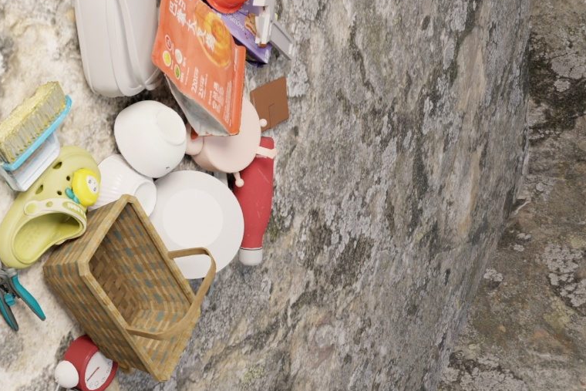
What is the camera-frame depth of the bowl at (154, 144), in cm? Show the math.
Edge pixels: (150, 100), (150, 178)
True size across the view ≈ 11.2 cm
Size in pixels = 178 − 100 = 78 px
Focal length ≈ 710 px
Depth = focal length × true size ÷ size in pixels = 710 × 11.2 ÷ 78 = 101.9 cm
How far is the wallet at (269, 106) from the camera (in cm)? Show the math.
Edge pixels: (265, 83), (284, 121)
True size across the view ≈ 8.0 cm
Size in pixels = √((284 − 265)² + (121 − 83)²) = 42 px
Depth = focal length × true size ÷ size in pixels = 710 × 8.0 ÷ 42 = 135.2 cm
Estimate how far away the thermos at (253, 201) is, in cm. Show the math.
Edge pixels: (262, 136), (254, 265)
True size across the view ≈ 23.9 cm
Size in pixels = √((262 − 254)² + (265 − 136)²) = 129 px
Depth = focal length × true size ÷ size in pixels = 710 × 23.9 ÷ 129 = 131.5 cm
